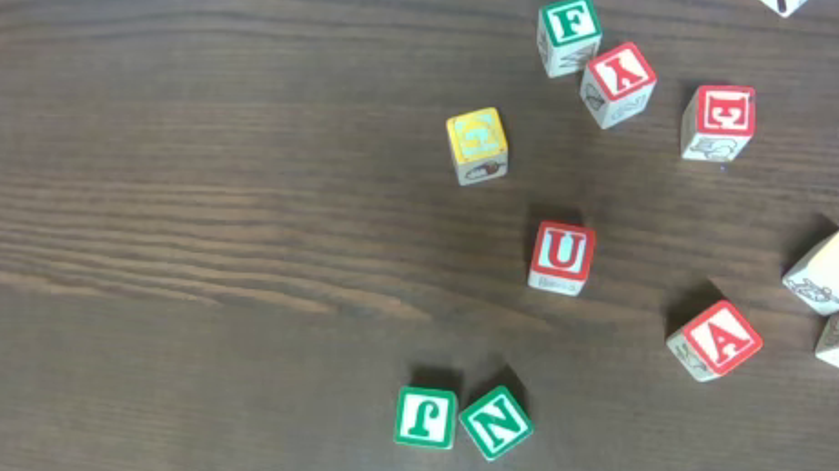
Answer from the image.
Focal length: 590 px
From where the picture was taken, the yellow block located at (x=475, y=128) is about fourteen inches away.
Edge to edge, the yellow block located at (x=475, y=128) spans one inch.
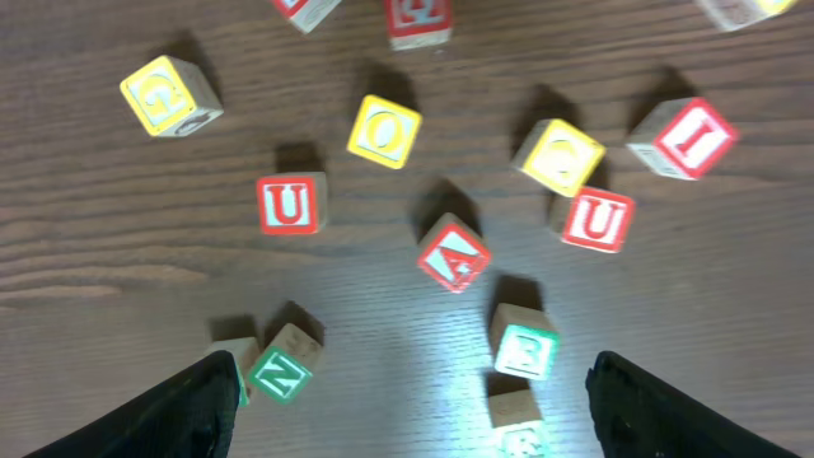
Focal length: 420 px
From where the picture was taken, the yellow block located at (x=388, y=122) is about eight inches away.
